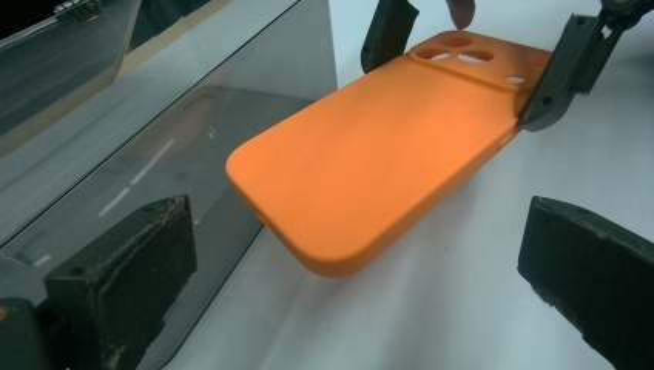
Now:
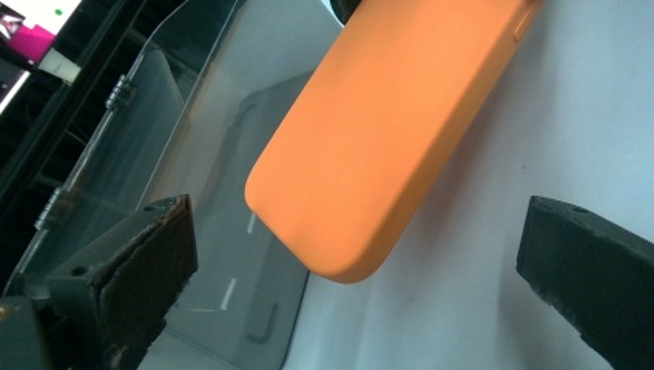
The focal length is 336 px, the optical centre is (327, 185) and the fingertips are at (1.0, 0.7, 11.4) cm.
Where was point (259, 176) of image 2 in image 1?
[245, 156]
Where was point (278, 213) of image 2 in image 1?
[267, 194]
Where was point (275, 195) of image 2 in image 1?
[264, 178]
